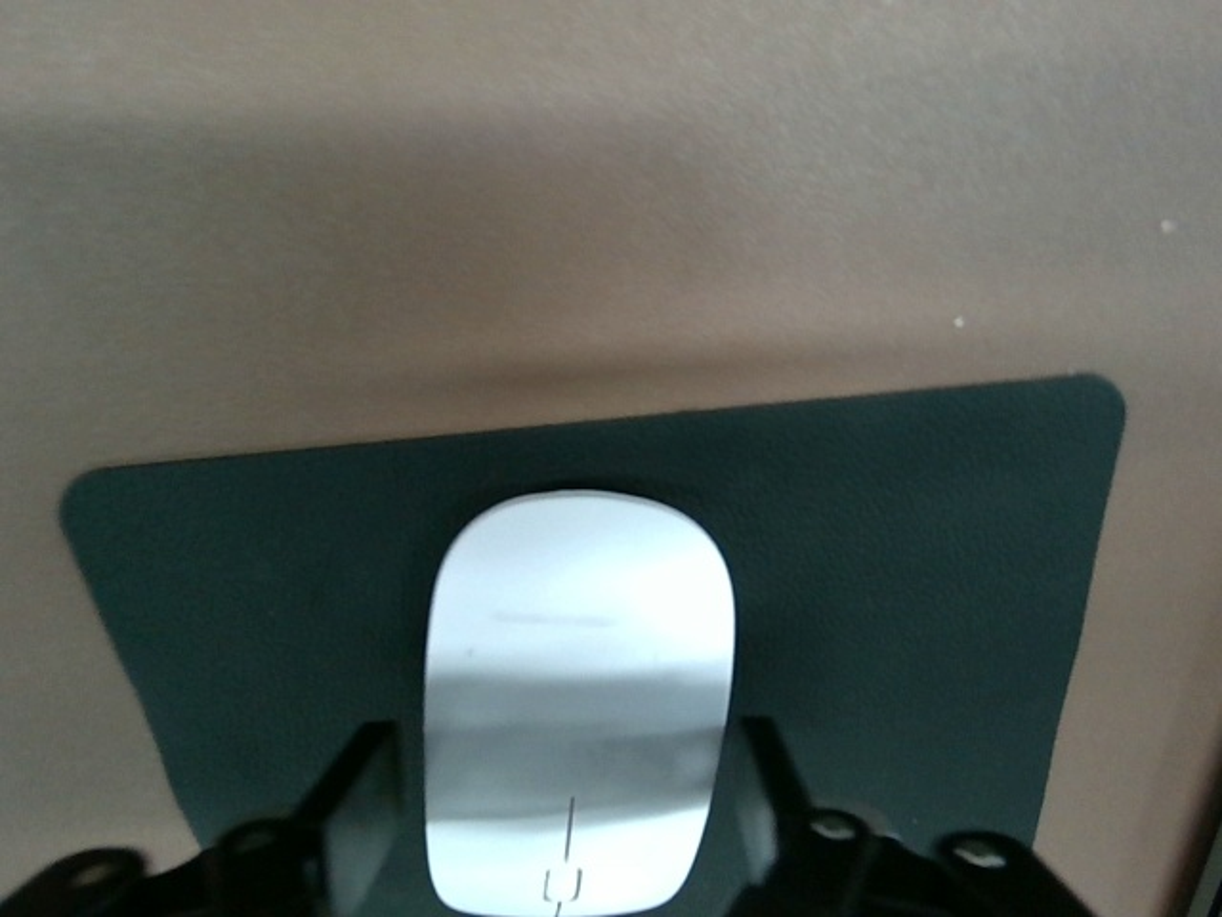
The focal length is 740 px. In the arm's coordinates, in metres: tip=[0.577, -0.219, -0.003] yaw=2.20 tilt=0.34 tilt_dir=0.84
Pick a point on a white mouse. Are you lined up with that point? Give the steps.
White mouse: at (579, 688)
Going straight down, the gripper lands at: (570, 746)
Offset right in the image: about 0.003 m
Offset up in the image: about 0.026 m
Image right, in the arm's axes = (cos(yaw), sin(yaw)) = (cos(2.20), sin(2.20)) = (-0.589, 0.808)
Image up, in the arm's axes = (-sin(yaw), cos(yaw)) = (-0.808, -0.589)
Move = offset right * image right + offset up * image up = 0.003 * (-0.589, 0.808) + 0.026 * (-0.808, -0.589) = (-0.023, -0.013) m
Goal = tip + move = (0.577, -0.219) + (-0.023, -0.013) = (0.554, -0.232) m
Distance to move = sqrt((-0.023)^2 + (-0.013)^2) = 0.026 m
Lined up (within 0.02 m)? 0.026 >= 0.02, so no
